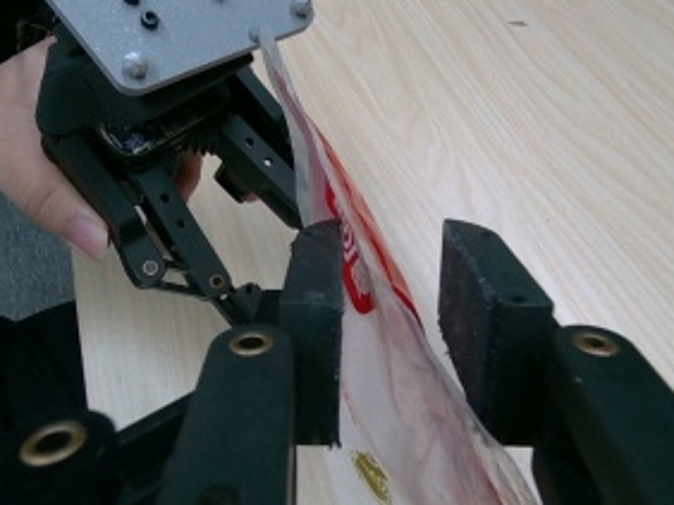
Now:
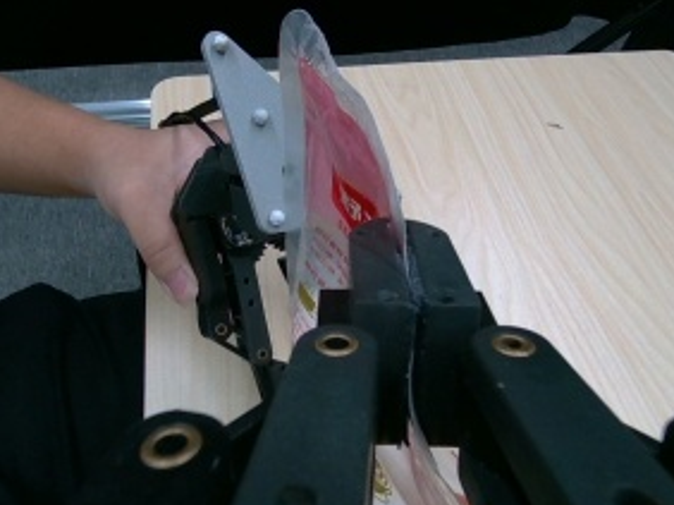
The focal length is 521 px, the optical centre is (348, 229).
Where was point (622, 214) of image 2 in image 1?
[611, 106]
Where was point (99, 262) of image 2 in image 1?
[67, 275]
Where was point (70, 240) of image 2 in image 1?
[32, 258]
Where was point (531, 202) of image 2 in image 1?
[506, 111]
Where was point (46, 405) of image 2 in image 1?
out of view
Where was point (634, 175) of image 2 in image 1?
[616, 61]
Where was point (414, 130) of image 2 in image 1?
[360, 56]
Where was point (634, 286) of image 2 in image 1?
[639, 183]
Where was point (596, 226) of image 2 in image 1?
[584, 124]
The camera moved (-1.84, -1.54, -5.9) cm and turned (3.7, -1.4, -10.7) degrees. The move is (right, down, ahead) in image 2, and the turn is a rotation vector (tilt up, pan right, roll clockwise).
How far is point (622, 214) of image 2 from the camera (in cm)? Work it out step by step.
In image 1: (611, 106)
Lens distortion: small
Without the rotation = (611, 106) rotated by (-3.7, 1.4, 10.7) degrees = (640, 191)
Disparity in y = 191 − 214 = -23 px
Pixels from centre = 191 − 229 = -38 px
Depth = (focal length × move down − pixels from centre × move ahead) / disparity = (521 × (-1.54) − (-38) × (-5.9)) / (-23) = (-802.34 − 224.2) / (-23) = -1026.54 / (-23) = 44.6 cm
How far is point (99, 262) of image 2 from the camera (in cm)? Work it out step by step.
In image 1: (67, 275)
Lens distortion: small
Without the rotation = (67, 275) rotated by (-3.7, 1.4, 10.7) degrees = (75, 257)
Disparity in x = 75 − 99 = -24 px
Pixels from centre = 75 − 348 = -273 px
Depth = (focal length × move right − pixels from centre × move ahead) / disparity = (521 × (-1.84) − (-273) × (-5.9)) / (-24) = (-958.64 − 1610.7) / (-24) = -2569.34 / (-24) = 107.1 cm
